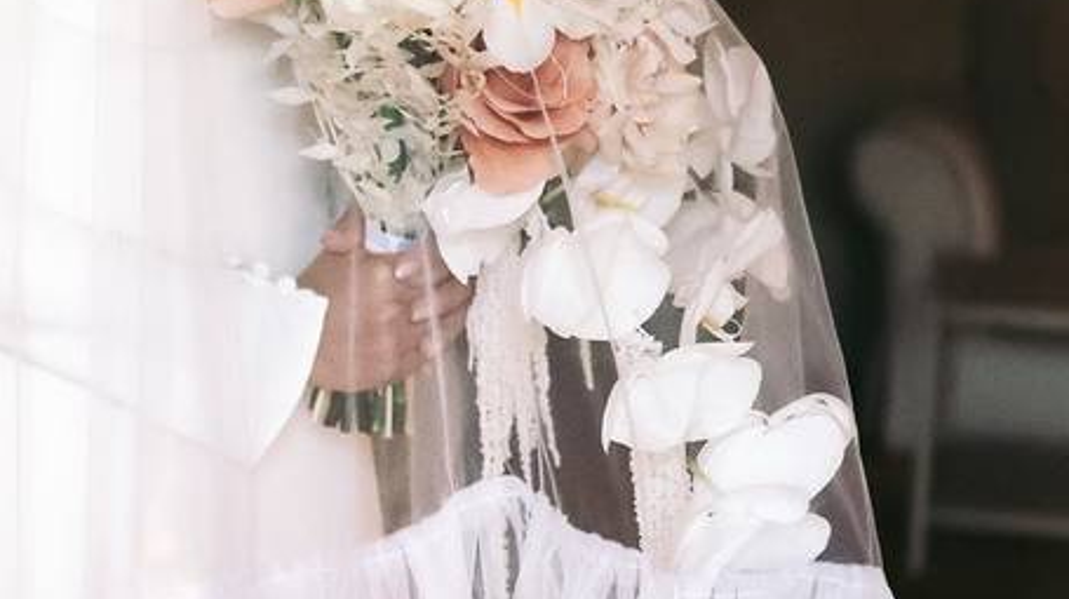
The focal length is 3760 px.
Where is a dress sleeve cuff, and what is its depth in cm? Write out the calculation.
Position in the image: (271, 353)
Endpoints: (257, 461), (280, 276)
Size in the image = √((280 - 257)² + (461 - 276)²) = 186 px
True size ≈ 9.8 cm
Distance = focal length · true size / size in the image = 3760 · 9.8 / 186 = 198.1 cm
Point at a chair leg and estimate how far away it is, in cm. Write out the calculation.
Position in the image: (924, 440)
Endpoints: (915, 576), (931, 301)
Size in the image = √((931 - 915)² + (576 - 301)²) = 275 px
True size ≈ 28.8 cm
Distance = focal length · true size / size in the image = 3760 · 28.8 / 275 = 393.8 cm
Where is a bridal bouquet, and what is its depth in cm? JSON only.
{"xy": [518, 109], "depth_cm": 191.0}
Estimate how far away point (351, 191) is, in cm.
197.3
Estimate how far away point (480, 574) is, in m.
1.995
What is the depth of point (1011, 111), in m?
4.195
